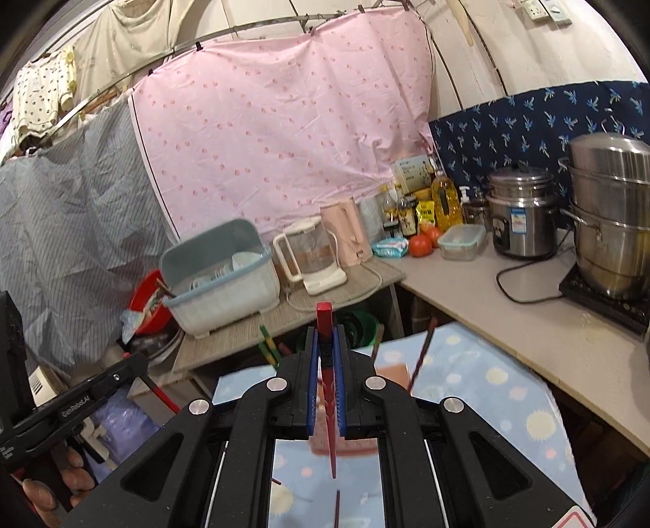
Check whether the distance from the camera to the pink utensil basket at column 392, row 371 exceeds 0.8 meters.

No

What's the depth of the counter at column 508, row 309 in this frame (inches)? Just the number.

18.9

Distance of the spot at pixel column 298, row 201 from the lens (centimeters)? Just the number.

101.1

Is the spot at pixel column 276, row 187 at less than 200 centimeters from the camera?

Yes

